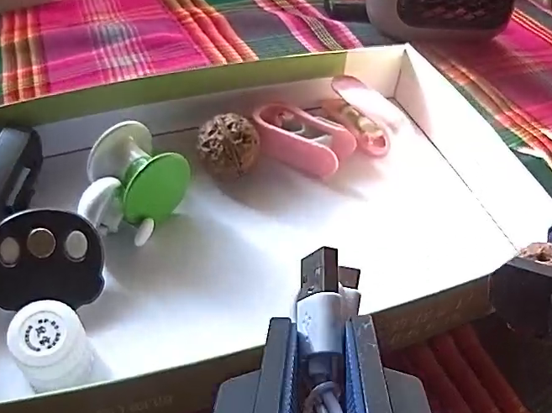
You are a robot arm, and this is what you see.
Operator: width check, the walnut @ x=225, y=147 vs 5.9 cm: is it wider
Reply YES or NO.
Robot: NO.
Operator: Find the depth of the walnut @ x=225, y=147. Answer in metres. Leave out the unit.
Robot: 0.221
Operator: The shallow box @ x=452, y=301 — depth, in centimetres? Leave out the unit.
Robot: 17.2
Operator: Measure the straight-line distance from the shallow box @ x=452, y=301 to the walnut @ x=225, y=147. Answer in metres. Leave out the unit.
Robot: 0.115
